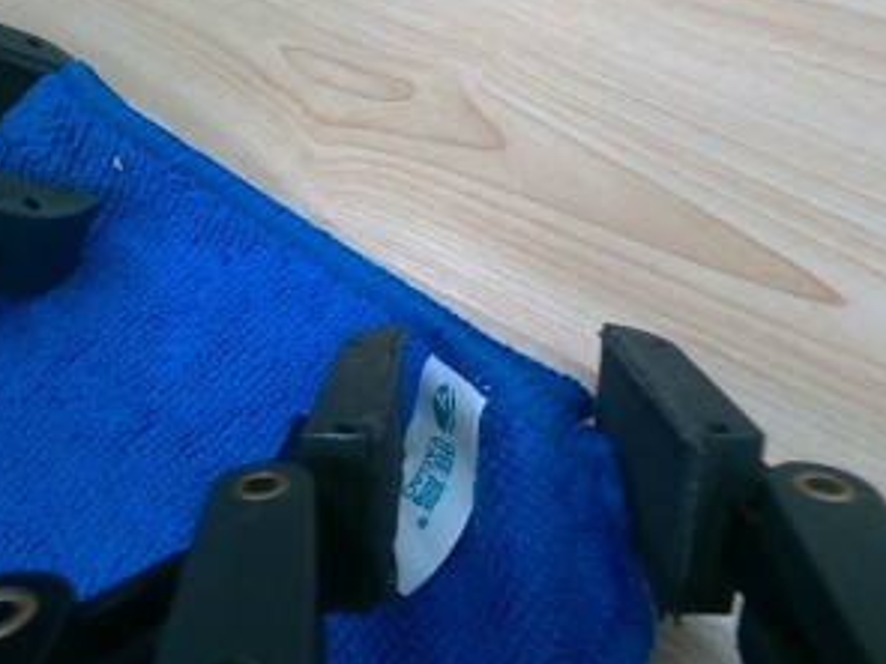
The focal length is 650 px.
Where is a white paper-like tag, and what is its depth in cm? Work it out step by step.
Pixel: (438, 474)
Endpoints: (426, 581), (451, 370)
Span in the image = sqrt((451 - 426)^2 + (581 - 370)^2) = 212 px
Actual span ≈ 2.9 cm
Depth = focal length * actual span / span in the image = 650 * 2.9 / 212 = 8.9 cm
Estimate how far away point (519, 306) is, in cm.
12.3
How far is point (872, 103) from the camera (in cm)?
13.7
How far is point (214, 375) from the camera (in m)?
0.103
